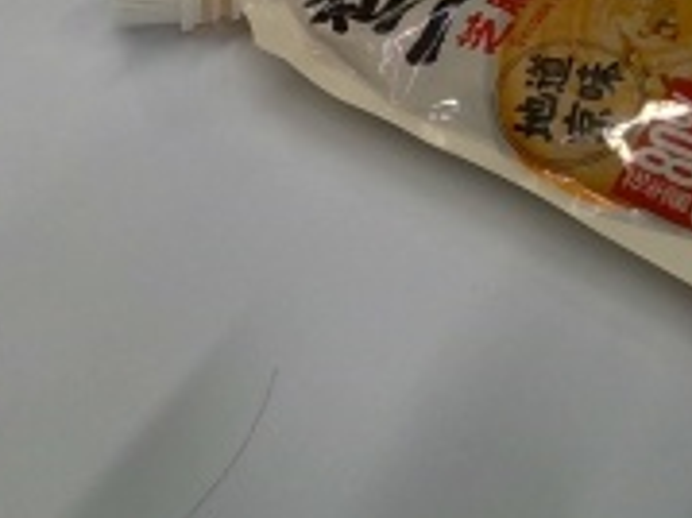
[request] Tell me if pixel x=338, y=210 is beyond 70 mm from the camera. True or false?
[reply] True.
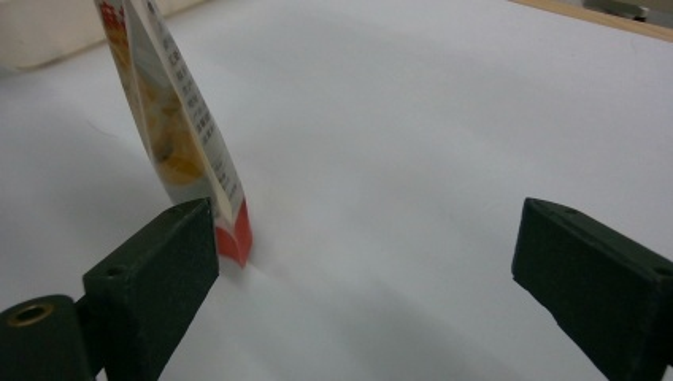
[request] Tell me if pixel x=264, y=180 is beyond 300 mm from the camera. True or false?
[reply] False.
